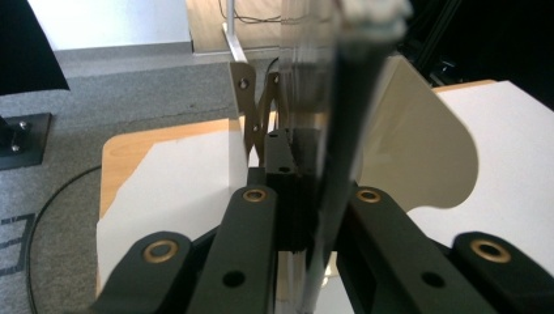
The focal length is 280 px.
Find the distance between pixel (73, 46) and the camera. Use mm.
1447
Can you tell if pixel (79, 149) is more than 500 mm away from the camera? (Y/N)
Y
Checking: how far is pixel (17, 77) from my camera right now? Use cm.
101.2
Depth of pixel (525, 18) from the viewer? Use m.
1.237
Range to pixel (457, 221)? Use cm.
35.3
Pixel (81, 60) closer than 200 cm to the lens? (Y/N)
Y
